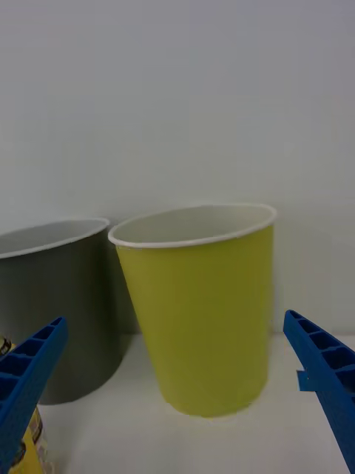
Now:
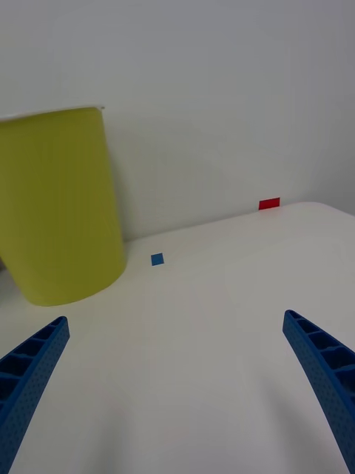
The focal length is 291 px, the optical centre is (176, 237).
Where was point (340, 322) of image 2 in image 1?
out of view
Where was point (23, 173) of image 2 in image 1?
[186, 286]
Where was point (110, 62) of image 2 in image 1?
[279, 151]
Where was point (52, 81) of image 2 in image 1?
[215, 167]
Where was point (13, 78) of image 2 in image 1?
[180, 164]
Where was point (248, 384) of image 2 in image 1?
out of view
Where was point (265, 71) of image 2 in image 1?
out of view
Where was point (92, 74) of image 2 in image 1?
[257, 162]
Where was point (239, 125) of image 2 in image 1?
out of view
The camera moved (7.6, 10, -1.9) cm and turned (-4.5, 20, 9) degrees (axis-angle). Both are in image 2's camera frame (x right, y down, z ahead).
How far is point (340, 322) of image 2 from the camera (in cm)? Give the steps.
Match in image 1: out of view, so can't triangulate
Estimated depth ≈ 26.8 cm
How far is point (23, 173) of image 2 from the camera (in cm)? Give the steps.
Match in image 1: (186, 286)
Lens distortion: small
Without the rotation = (186, 286) rotated by (4.5, -20, -9) degrees = (88, 270)
Parallax in y = 270 − 173 = 97 px
Pixels from centre = 270 − 237 = 33 px
Depth = (focal length × move down − pixels from centre × move ahead) / parallax = (291 × 10 − 33 × (-1.9)) / 97 = (2910 − (-62.7)) / 97 = 2972.7 / 97 = 30.6 cm
